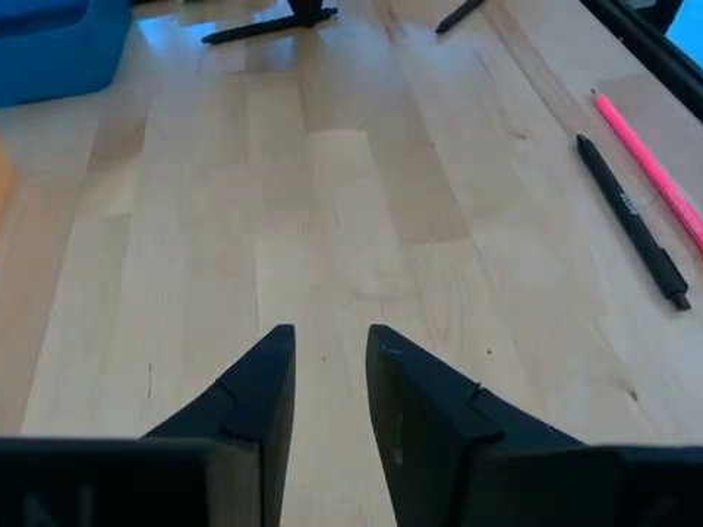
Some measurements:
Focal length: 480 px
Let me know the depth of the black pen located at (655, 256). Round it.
About 27 cm from the camera.
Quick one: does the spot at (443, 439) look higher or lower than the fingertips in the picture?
In the picture, the spot at (443, 439) appears lower than the fingertips.
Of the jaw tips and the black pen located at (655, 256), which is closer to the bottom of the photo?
The jaw tips are closer to the bottom edge than the black pen located at (655, 256).
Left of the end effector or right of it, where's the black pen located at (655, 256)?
Should be right.
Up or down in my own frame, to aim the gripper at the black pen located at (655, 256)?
It's down in the gripper's frame.
